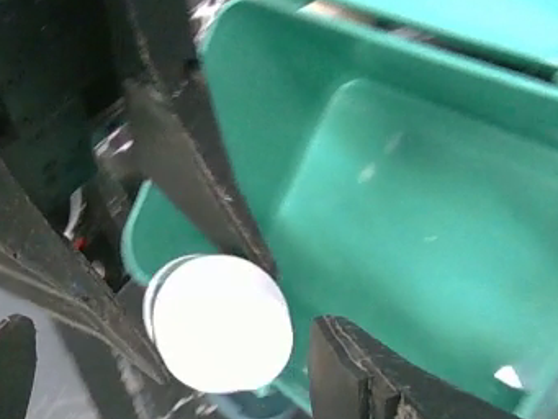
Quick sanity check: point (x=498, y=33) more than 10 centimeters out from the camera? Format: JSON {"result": true}
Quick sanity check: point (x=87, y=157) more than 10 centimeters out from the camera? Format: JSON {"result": true}
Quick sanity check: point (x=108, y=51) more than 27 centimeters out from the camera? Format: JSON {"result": false}
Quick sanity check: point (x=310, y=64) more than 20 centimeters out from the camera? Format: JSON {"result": true}
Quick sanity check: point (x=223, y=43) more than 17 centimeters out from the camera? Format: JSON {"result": true}
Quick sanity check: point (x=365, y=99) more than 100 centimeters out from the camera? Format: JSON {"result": false}
